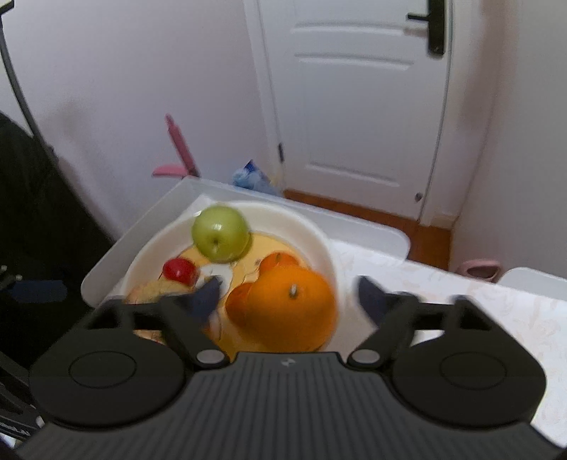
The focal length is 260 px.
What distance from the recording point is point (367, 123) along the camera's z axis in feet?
3.37

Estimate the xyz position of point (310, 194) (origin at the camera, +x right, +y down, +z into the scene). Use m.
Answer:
(0.127, -0.144, 1.479)

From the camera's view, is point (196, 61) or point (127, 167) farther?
point (196, 61)

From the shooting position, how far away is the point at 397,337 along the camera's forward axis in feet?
0.21

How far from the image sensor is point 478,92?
68.6 centimetres

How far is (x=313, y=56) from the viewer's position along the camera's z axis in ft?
3.01

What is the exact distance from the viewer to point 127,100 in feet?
1.96

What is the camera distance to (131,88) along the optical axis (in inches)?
23.36

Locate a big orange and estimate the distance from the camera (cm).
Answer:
(288, 305), 14.6 cm

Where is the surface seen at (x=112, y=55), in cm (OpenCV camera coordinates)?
(-47.7, -44.9, 49.2)

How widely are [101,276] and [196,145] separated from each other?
775 millimetres

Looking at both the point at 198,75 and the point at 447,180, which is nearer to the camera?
the point at 198,75

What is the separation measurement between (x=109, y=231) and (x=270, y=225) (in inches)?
25.83

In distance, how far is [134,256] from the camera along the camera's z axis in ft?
0.85

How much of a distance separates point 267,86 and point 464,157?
36.25 inches

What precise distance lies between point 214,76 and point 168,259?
0.88m

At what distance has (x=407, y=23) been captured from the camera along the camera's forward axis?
65.6 cm

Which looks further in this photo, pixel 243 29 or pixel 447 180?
pixel 447 180
